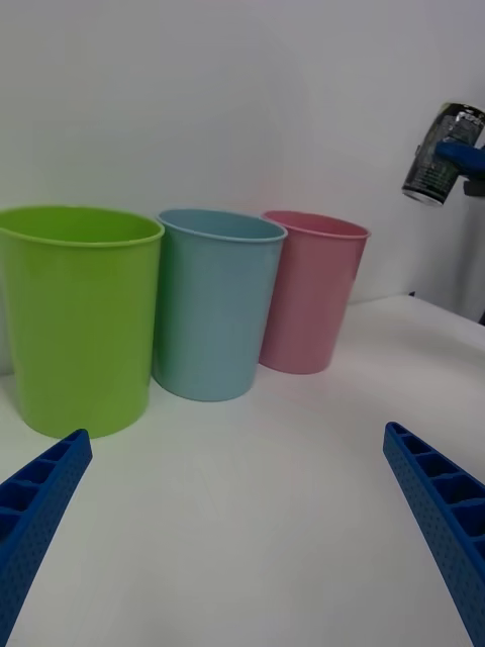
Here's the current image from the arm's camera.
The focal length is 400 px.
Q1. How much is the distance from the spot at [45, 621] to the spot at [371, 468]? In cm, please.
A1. 33

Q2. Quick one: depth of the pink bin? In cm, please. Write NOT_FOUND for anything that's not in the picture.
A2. 56

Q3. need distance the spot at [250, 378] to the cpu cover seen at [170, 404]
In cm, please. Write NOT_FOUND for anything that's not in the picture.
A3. NOT_FOUND

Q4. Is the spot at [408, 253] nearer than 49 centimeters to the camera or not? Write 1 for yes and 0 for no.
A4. 0

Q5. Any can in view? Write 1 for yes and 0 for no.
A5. 1

